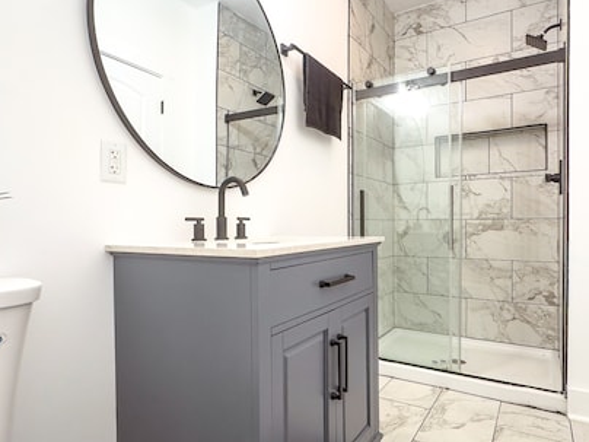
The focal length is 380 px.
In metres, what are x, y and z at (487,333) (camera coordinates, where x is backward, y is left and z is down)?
(-2.71, -1.41, 0.82)

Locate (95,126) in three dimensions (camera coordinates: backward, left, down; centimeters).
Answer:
(-112, 55, -27)

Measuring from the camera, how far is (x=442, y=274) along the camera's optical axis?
2554 millimetres

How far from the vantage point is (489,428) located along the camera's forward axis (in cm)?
166

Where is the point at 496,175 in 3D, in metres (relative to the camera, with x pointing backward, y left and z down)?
(-2.69, -1.46, -0.32)

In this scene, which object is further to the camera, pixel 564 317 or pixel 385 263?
pixel 385 263

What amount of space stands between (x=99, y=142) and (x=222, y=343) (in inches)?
26.5

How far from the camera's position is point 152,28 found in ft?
4.28

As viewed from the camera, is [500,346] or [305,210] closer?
[305,210]

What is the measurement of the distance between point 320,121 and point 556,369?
77.3 inches

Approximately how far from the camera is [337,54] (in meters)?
2.37

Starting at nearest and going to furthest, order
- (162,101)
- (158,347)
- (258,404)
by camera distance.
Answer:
(258,404)
(158,347)
(162,101)

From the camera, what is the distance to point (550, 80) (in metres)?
2.48

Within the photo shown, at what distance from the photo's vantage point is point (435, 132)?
2.54 metres

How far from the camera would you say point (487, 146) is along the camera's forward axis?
2724 mm

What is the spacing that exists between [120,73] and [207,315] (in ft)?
2.56

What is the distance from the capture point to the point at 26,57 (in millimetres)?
976

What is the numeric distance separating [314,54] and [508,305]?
7.00 ft

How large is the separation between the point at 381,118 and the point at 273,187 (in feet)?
4.13

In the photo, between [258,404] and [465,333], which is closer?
[258,404]

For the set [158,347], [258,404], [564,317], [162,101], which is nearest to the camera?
[258,404]

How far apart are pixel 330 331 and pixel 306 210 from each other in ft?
3.27

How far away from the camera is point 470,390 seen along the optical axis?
2.00m
